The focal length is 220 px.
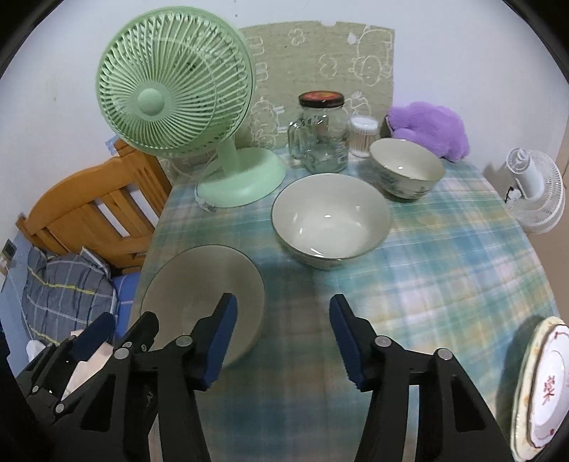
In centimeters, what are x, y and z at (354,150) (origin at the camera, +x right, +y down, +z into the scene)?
(14.6, -19.0, 40.3)

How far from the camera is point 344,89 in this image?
1.180ft

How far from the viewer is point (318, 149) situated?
0.33 m

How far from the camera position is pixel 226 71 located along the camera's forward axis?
0.543 ft

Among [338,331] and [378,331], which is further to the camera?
[378,331]

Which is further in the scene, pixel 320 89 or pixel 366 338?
pixel 320 89

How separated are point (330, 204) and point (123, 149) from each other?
18.14 inches

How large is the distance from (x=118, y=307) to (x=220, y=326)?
77.0 cm

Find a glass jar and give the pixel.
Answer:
(325, 133)

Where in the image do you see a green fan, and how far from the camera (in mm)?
[177, 99], 174 mm

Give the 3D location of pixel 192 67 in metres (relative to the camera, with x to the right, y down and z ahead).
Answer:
(-0.087, -0.170, 0.147)

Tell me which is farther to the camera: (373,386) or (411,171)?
(411,171)

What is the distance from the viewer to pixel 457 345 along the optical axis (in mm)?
171

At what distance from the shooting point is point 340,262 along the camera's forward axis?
0.20 meters

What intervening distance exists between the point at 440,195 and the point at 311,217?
0.848 ft

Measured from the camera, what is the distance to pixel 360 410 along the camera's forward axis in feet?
0.51

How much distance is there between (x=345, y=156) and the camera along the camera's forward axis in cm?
34.8

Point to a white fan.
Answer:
(536, 189)

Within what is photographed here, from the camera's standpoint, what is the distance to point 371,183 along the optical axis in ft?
1.15

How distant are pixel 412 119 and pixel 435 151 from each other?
0.277 feet

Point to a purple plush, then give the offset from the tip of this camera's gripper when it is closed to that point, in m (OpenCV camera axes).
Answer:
(426, 126), offset (0.302, -0.282, 0.210)
